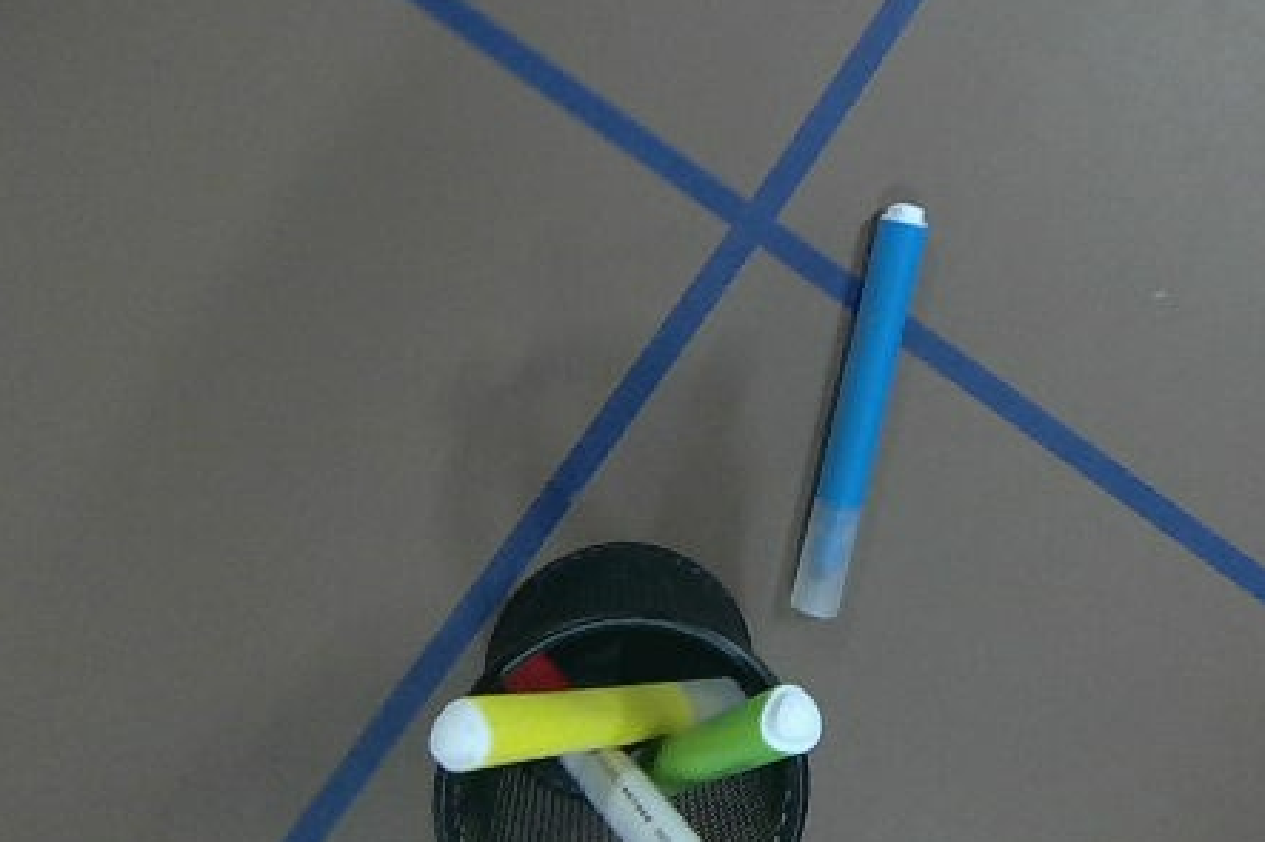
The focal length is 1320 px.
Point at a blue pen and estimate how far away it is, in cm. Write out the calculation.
Location: (892, 266)
Edges: (812, 615), (907, 204)
Apparent size = sqrt((907 - 812)^2 + (615 - 204)^2) = 422 px
Actual size: about 13.3 cm
Depth = focal length * actual size / apparent size = 1320 * 13.3 / 422 = 41.6 cm
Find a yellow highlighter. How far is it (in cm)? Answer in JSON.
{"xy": [492, 729], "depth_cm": 30.0}
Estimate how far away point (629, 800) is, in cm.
33.0
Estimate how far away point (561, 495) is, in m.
0.413
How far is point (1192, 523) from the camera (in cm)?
44.7
